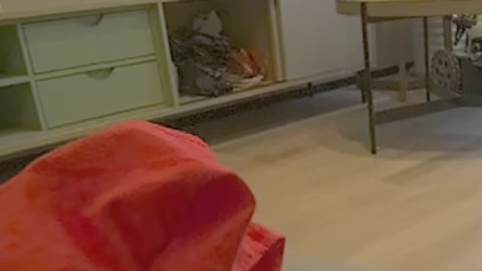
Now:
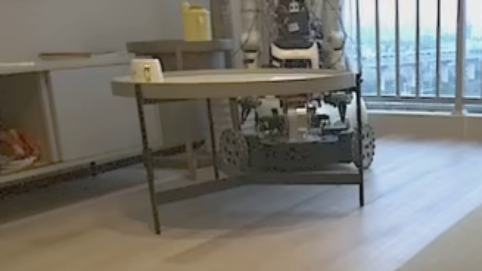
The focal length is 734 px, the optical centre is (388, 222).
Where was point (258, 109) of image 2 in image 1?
[471, 29]
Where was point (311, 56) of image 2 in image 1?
out of view
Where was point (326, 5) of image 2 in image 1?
out of view
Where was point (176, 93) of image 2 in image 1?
[397, 11]
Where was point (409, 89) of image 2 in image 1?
out of view
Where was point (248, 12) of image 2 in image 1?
out of view
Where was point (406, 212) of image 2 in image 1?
out of view
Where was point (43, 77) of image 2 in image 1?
out of view
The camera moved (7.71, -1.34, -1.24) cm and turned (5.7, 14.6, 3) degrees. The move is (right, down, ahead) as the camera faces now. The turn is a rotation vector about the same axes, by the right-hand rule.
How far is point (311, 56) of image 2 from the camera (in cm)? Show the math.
Match in image 1: out of view, so can't triangulate
Depth ≈ 272.3 cm
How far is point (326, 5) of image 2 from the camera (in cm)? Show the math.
Match in image 1: out of view, so can't triangulate
Depth ≈ 277.9 cm
